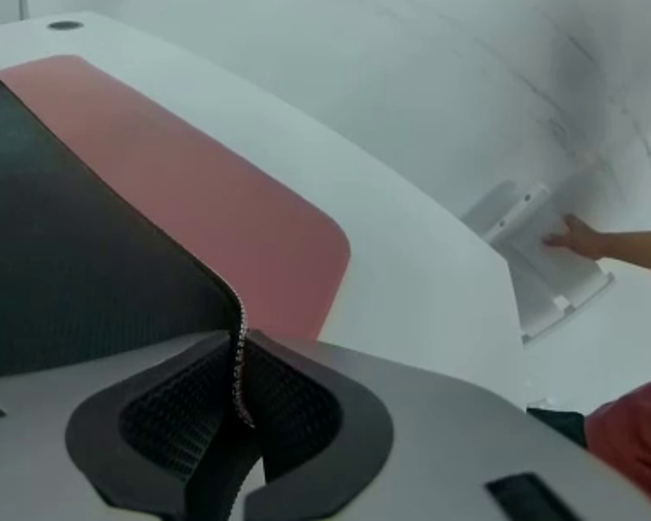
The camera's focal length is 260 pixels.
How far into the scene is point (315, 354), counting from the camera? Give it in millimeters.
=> Close to 94 millimeters.
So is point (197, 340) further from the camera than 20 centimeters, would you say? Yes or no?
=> no
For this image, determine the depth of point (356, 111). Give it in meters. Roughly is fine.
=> Roughly 0.42 meters.
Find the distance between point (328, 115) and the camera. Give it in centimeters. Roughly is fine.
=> Approximately 43 centimeters.
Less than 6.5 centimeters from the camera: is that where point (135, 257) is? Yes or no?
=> no
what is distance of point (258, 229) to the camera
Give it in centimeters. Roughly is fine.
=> 16 centimeters, roughly.
